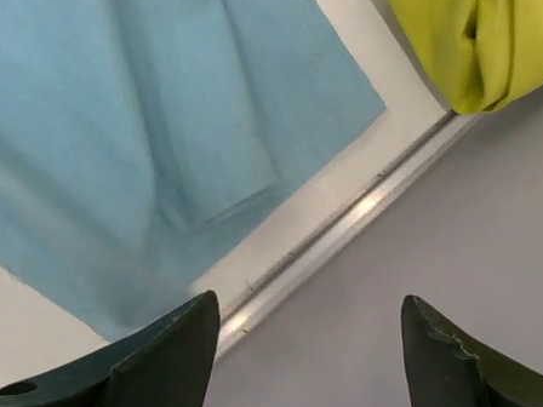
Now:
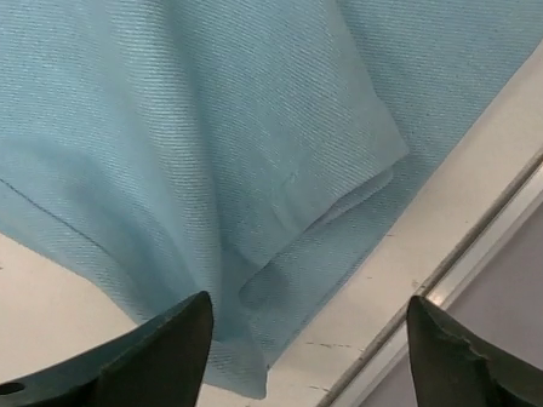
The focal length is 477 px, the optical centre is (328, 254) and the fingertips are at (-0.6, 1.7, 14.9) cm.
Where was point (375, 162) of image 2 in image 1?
[252, 186]
